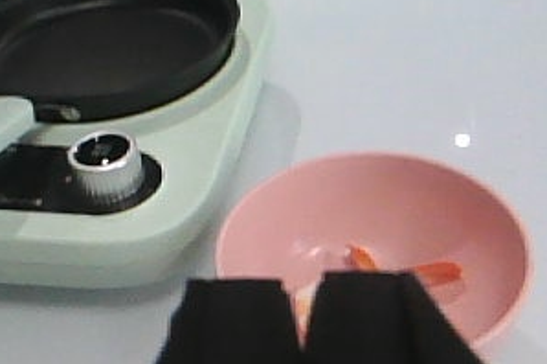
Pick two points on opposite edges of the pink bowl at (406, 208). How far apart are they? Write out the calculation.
Real size ~ 12.8 cm
Edges: (245, 197), (528, 274)
Size in pixels = sqrt((528 - 245)**2 + (274 - 197)**2) = 293 px
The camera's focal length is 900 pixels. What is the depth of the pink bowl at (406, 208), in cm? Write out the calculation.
Depth = focal length * real size / size in pixels = 900 * 12.8 / 293 = 39.3 cm
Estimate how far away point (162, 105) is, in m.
0.48
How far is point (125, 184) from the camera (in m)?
0.42
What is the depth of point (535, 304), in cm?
42.8
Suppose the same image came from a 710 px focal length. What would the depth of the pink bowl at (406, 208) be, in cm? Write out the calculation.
Depth = focal length * real size / size in pixels = 710 * 12.8 / 293 = 31.0 cm
